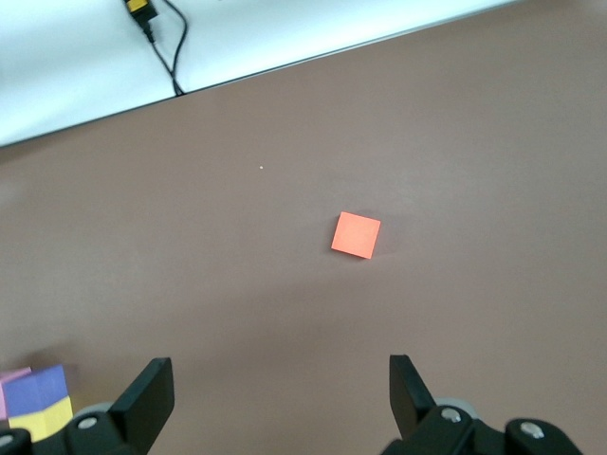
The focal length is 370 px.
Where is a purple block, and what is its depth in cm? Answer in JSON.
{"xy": [30, 393], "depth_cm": 60.9}
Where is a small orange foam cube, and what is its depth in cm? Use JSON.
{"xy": [357, 231], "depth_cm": 56.1}
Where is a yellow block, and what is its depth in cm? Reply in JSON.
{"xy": [43, 424], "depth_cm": 60.7}
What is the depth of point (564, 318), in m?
0.581
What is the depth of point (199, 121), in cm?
65.1
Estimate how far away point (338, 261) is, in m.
0.620
